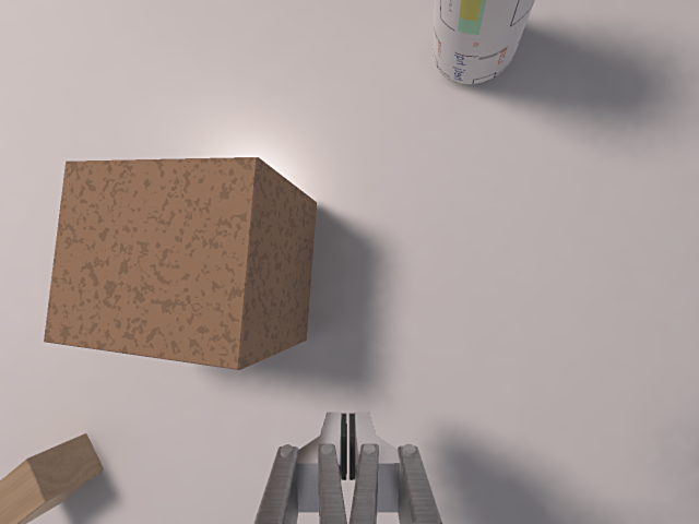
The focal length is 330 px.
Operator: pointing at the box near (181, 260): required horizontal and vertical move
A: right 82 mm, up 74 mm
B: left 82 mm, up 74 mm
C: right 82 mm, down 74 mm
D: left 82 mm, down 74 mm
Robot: B
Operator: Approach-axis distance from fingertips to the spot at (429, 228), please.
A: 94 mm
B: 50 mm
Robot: A
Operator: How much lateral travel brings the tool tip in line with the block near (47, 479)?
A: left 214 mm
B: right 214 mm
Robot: A
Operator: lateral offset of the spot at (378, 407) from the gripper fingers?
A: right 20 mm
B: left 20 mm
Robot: A
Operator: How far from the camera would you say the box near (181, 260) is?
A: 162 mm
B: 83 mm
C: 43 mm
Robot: A
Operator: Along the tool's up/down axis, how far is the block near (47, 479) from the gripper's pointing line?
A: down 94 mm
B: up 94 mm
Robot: A
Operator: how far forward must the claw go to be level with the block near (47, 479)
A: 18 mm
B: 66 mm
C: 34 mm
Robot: B
